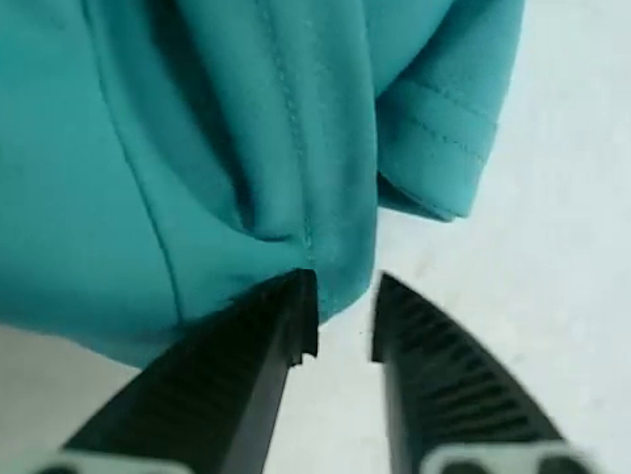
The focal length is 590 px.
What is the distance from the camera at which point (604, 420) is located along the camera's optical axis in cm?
15.3

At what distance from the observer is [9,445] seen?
6.11 inches

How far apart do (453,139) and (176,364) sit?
0.219 feet

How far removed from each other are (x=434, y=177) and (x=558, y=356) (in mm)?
64

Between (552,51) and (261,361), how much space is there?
3.76 inches

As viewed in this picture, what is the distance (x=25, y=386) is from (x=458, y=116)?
0.12 m

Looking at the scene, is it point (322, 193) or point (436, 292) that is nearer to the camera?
point (322, 193)

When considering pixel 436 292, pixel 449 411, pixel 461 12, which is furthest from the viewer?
pixel 436 292

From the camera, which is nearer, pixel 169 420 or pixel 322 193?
pixel 169 420

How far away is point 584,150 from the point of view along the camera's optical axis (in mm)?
138

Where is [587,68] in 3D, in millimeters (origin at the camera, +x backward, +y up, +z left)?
(-134, 39, -64)

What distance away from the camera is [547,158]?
0.14 meters

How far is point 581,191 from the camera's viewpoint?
0.459 ft

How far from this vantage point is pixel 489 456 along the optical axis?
0.08 meters

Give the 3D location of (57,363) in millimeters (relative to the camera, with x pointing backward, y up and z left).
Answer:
(-150, -30, 63)

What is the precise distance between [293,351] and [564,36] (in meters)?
0.09

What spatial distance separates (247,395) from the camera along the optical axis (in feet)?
0.32

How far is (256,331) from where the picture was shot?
0.373ft

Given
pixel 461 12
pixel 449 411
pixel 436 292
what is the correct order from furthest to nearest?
pixel 436 292 > pixel 461 12 > pixel 449 411

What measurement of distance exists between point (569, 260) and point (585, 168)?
23mm

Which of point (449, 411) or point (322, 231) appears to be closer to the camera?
point (449, 411)

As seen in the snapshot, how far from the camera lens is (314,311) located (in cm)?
12.7

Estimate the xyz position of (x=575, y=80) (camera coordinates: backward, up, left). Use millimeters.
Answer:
(-135, 37, -61)
